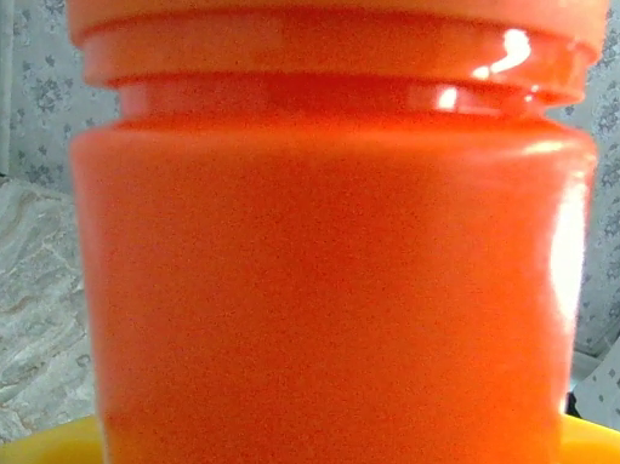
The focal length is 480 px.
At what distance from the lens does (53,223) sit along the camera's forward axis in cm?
58.4

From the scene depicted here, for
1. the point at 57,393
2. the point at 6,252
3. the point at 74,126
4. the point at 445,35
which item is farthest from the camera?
the point at 74,126

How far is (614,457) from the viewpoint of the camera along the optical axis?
0.214 ft

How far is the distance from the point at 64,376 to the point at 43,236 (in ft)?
0.654

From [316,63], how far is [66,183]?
748mm

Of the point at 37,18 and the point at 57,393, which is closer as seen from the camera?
the point at 57,393

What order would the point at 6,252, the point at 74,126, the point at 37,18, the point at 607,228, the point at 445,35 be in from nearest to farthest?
the point at 445,35 < the point at 6,252 < the point at 37,18 < the point at 74,126 < the point at 607,228

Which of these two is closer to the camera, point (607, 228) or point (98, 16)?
point (98, 16)

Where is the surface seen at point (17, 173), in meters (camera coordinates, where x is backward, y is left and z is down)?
(-0.695, 0.422, -0.084)

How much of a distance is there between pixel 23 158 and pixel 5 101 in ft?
0.279

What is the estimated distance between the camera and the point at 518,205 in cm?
4.5

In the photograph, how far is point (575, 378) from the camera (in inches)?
28.33

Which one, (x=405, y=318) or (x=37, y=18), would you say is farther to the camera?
(x=37, y=18)

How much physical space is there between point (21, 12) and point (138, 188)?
0.673 meters

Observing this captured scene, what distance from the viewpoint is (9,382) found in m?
0.411

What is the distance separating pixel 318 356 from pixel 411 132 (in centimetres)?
2.3

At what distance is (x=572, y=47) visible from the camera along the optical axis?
0.050 metres

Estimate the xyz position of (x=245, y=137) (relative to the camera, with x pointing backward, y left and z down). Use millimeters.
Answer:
(-43, 6, -8)

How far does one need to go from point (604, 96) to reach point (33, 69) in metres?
0.730

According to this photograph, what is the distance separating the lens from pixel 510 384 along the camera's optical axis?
49 mm

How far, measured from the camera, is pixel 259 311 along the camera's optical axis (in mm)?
45

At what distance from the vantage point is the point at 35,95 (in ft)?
2.069

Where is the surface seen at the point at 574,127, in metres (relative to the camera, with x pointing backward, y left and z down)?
(-0.621, -0.352, -0.139)
